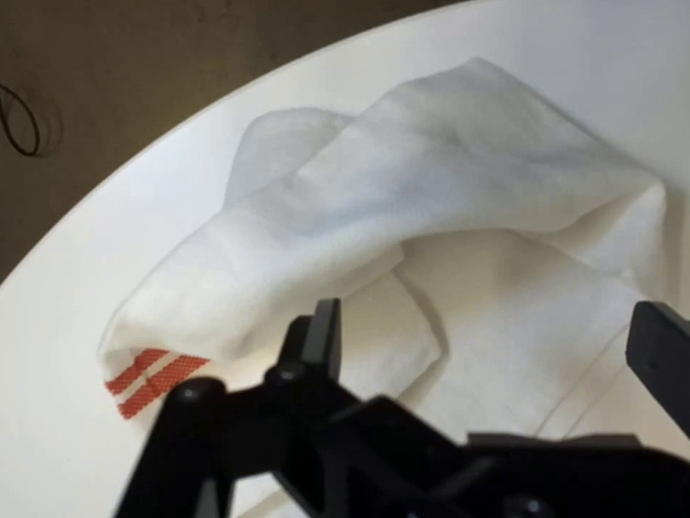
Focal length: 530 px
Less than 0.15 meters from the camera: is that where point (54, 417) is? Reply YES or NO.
NO
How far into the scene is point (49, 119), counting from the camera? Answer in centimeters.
Its depth is about 112.6 centimeters.
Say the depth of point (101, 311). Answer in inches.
The camera is 11.5 inches from point (101, 311).
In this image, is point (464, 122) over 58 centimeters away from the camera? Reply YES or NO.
NO
